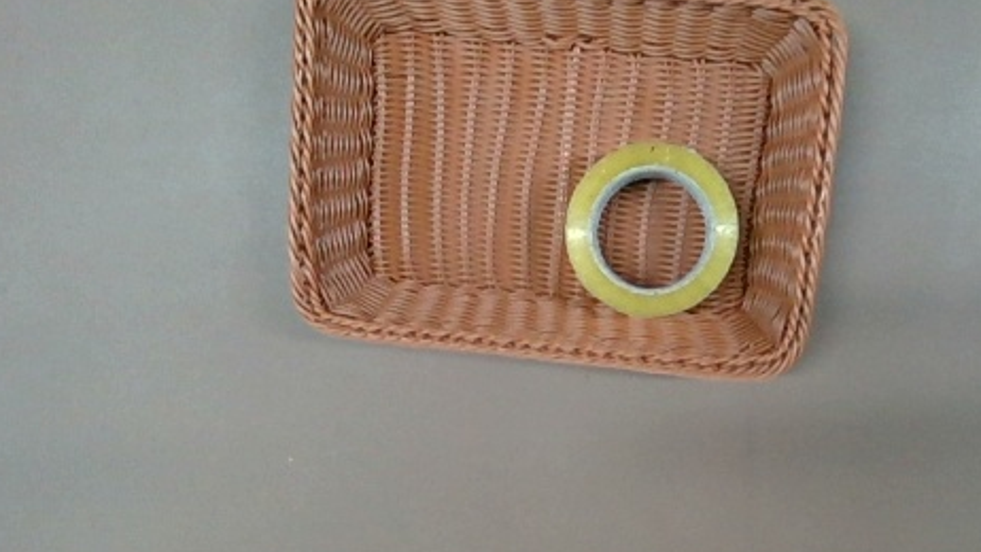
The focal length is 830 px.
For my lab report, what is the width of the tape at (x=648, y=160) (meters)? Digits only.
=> 0.112
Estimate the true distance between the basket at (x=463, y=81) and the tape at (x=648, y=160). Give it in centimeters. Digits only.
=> 14.8
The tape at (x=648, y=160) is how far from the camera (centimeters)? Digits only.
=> 53.5
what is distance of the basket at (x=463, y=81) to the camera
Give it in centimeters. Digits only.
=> 57.4
